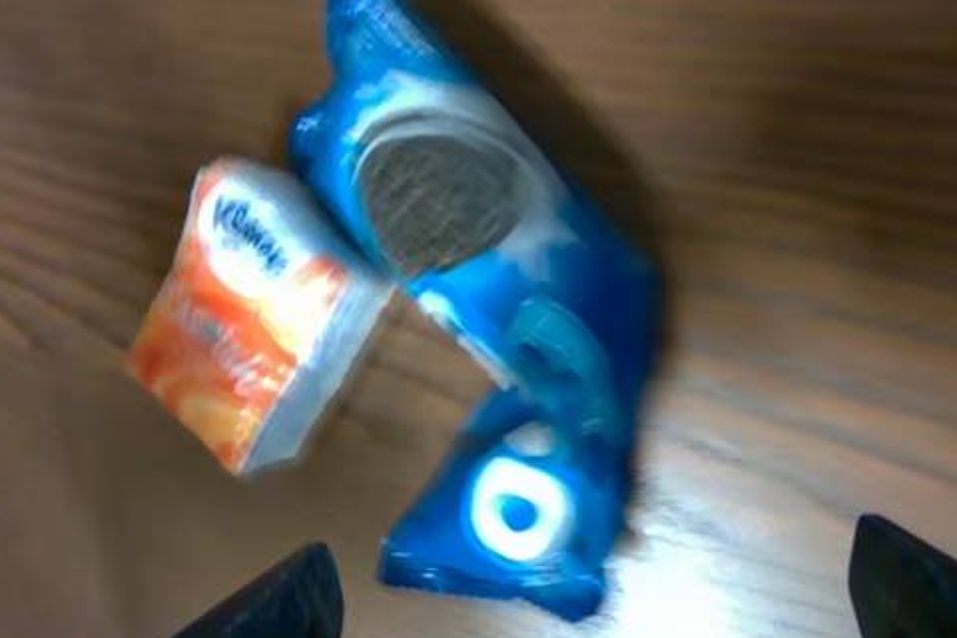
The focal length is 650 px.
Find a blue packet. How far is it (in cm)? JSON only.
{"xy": [499, 246], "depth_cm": 13.4}
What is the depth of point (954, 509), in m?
0.146
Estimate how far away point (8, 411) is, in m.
0.259
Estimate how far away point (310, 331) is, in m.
0.171
